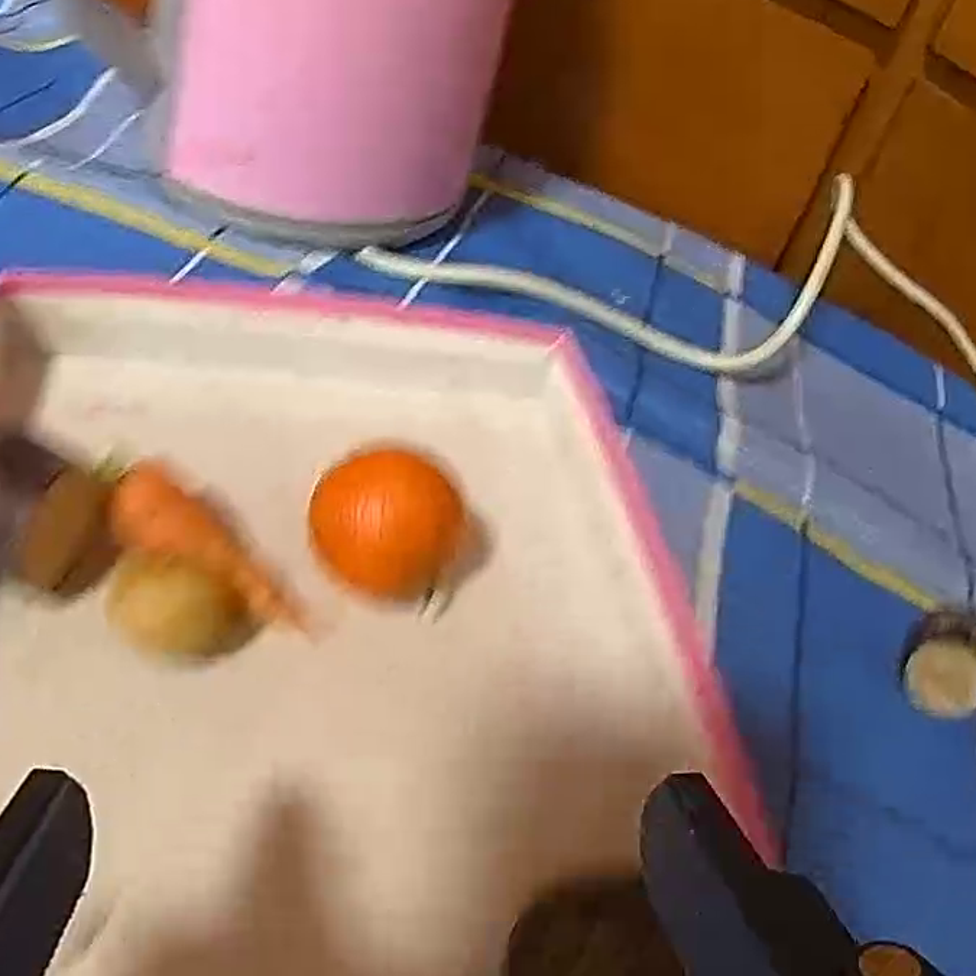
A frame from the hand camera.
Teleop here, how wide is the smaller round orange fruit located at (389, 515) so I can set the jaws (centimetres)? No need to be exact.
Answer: ~4 cm
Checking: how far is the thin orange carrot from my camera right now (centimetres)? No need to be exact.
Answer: ~21 cm
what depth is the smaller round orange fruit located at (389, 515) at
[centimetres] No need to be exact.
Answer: ~22 cm
